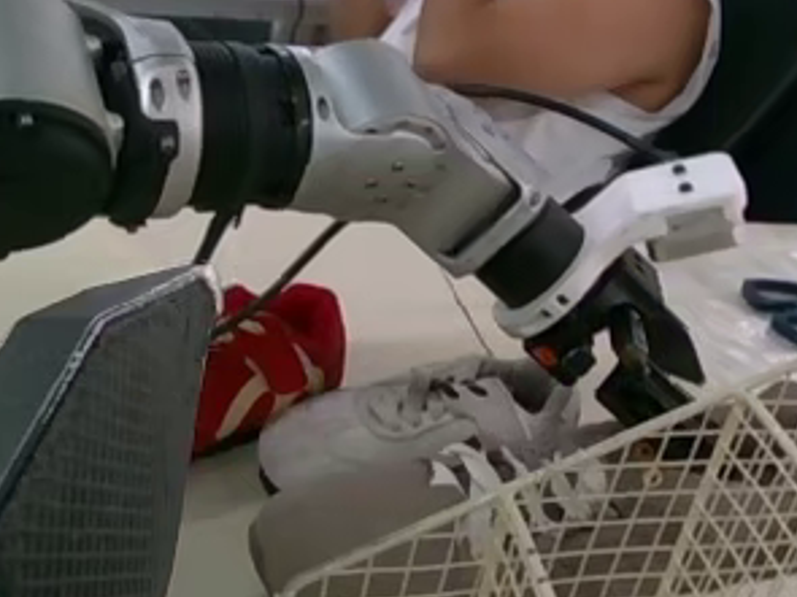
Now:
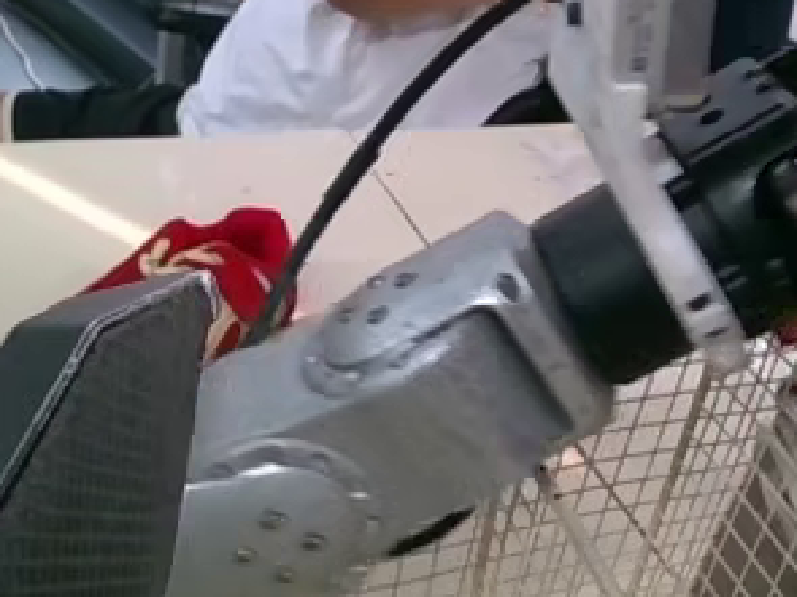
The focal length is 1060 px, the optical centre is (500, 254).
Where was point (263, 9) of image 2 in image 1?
hidden
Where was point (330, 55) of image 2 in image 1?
hidden
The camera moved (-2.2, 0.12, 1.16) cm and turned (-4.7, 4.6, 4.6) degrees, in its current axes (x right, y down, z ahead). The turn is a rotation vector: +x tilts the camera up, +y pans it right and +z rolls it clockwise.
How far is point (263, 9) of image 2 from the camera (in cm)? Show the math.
Match in image 1: hidden, so can't triangulate
Estimated depth ≈ 105.8 cm
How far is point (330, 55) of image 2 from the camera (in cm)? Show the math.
Match in image 1: hidden, so can't triangulate
Estimated depth ≈ 101.2 cm
